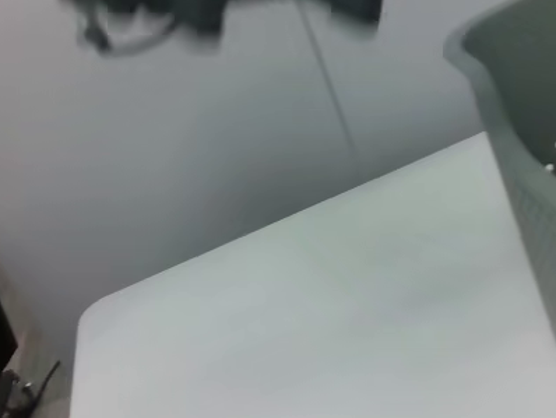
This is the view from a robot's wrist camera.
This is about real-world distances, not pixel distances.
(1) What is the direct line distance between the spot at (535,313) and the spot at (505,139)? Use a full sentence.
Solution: A string stretched from the spot at (535,313) to the spot at (505,139) would measure 18.0 centimeters.
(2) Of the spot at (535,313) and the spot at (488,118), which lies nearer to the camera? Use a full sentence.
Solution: The spot at (535,313) and the spot at (488,118) differ in depth, and the closer of them is the spot at (488,118).
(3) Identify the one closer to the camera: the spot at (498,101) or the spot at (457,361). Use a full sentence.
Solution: When the spot at (498,101) and the spot at (457,361) are compared by distance to the camera, the closer is the spot at (498,101).
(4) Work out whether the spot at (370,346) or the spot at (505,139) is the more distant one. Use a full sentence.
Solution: Of the two, the spot at (370,346) and the spot at (505,139), the farther is the spot at (370,346).
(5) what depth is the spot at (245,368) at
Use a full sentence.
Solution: Measured from the camera, the spot at (245,368) is 57.3 centimeters away.
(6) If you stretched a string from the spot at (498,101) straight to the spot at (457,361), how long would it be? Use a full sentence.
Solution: A straight line from the spot at (498,101) to the spot at (457,361) would be 19.2 centimeters long.
